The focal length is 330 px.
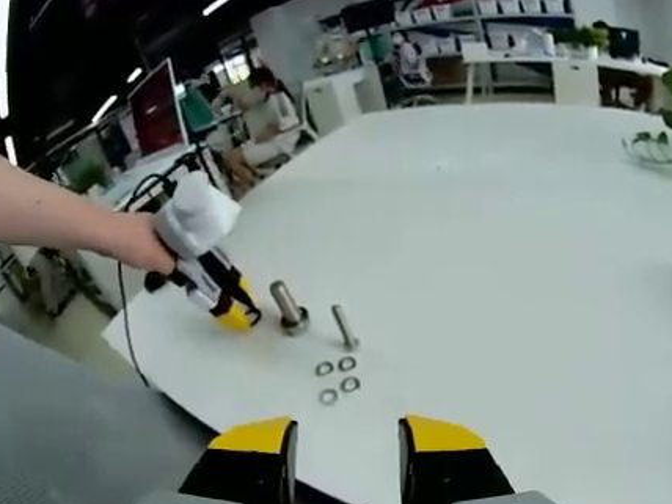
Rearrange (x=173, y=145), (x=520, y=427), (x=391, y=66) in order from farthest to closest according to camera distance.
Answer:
(x=391, y=66)
(x=173, y=145)
(x=520, y=427)

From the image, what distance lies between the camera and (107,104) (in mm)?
4288

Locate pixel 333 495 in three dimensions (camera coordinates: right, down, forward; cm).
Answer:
(-0.1, 19.4, 21.4)

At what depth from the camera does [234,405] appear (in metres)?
0.318

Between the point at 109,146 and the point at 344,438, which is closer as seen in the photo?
the point at 344,438

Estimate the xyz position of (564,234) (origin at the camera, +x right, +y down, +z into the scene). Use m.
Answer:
(0.309, -0.029, 0.375)

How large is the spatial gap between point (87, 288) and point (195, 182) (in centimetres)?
379.0

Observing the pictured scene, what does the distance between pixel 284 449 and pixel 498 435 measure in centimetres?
21.5

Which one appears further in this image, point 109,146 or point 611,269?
point 109,146

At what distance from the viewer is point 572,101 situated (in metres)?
2.058

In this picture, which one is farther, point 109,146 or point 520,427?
point 109,146

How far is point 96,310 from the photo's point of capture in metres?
2.514

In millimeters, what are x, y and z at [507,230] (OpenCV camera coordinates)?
(240, -34, 421)

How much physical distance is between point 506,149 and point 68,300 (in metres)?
4.413

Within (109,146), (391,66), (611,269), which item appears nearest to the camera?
(611,269)

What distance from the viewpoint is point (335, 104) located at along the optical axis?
3470 millimetres

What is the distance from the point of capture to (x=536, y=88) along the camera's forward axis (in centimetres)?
393.8

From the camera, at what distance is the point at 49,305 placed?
2.905 meters

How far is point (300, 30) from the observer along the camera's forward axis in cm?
511.4

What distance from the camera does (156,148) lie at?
0.842m

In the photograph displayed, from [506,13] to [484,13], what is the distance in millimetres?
354

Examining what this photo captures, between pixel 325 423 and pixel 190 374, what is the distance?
20.4 cm

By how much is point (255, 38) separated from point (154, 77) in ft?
18.786
